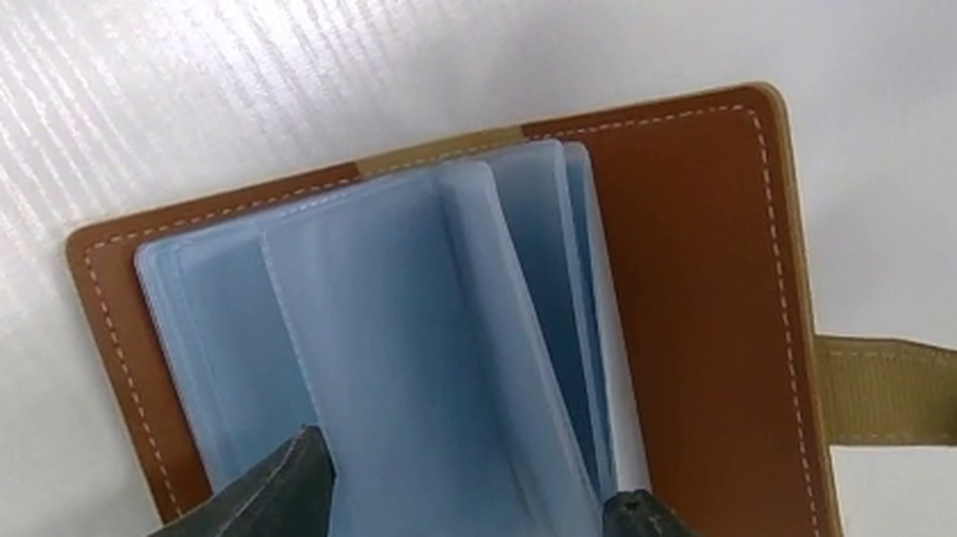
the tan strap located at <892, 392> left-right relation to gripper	right
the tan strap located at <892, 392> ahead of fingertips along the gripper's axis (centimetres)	0.9
